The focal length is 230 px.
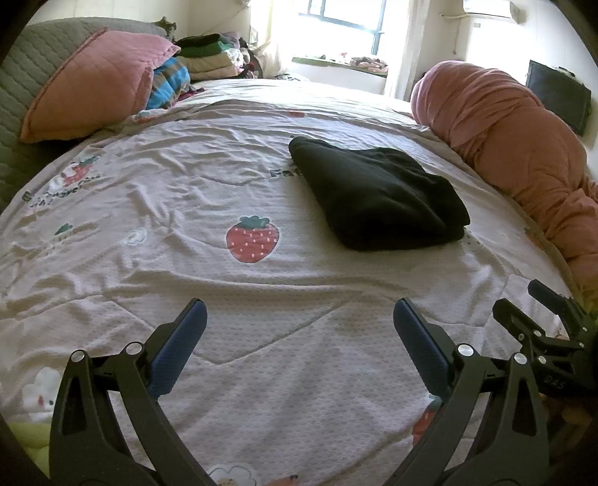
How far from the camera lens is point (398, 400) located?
0.124m

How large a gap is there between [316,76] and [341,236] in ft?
9.315

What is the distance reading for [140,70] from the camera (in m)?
0.420

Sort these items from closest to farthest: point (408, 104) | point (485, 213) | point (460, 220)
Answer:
point (460, 220), point (485, 213), point (408, 104)

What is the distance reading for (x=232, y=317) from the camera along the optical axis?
0.550ft

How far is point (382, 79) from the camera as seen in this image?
7.639 ft

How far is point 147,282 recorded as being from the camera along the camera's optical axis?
0.177 meters

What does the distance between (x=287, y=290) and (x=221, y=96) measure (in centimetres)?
101.5

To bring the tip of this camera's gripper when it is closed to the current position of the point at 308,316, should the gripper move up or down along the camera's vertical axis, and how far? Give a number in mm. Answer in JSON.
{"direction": "down", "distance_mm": 27}

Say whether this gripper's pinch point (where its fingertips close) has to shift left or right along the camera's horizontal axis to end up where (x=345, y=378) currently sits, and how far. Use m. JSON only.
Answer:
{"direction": "right", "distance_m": 0.034}

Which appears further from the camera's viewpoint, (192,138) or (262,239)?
(192,138)

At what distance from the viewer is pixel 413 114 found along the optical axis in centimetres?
75.9

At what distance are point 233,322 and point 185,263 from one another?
0.082 meters

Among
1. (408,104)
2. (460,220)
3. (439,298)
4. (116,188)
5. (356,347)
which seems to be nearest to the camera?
(356,347)

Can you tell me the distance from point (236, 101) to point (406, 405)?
0.797m

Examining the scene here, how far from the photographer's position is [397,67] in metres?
2.071

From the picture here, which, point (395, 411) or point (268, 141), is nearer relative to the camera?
point (395, 411)

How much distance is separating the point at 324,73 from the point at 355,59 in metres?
0.470

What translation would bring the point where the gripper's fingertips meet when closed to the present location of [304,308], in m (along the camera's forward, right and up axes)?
(0.051, 0.005, -0.022)

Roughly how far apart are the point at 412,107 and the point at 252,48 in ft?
6.925

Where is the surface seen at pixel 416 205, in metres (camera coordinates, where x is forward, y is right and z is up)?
(0.234, 0.134, 0.037)

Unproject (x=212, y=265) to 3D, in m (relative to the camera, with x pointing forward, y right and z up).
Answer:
(0.206, -0.081, -0.026)

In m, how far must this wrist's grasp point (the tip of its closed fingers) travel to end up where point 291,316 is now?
0.052

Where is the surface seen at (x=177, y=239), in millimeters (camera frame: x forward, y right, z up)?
(229, -133, -1)

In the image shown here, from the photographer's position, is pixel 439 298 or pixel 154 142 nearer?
pixel 439 298

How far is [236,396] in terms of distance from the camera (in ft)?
0.398

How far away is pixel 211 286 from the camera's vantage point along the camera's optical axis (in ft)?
0.606
